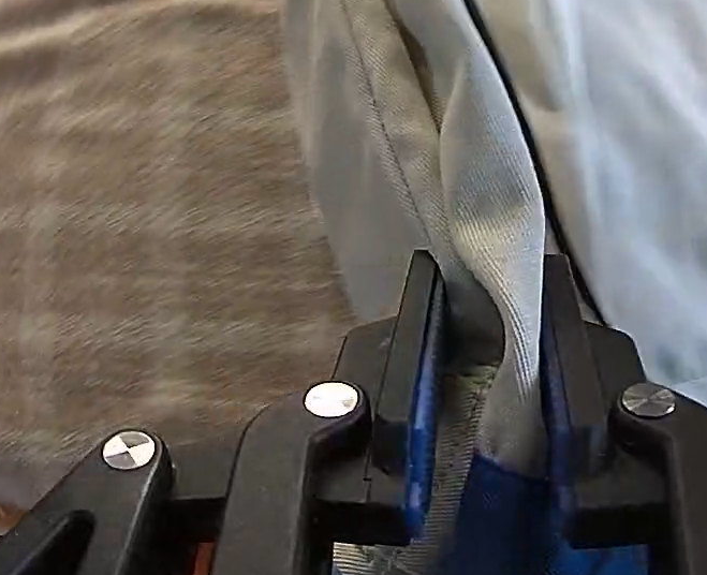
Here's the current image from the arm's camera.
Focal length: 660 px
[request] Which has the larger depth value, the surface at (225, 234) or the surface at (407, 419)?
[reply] surface at (225, 234)
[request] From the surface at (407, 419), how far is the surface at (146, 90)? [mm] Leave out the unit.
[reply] 198
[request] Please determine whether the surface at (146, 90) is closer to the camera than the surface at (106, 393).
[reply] No.
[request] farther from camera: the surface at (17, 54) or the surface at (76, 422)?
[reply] surface at (17, 54)
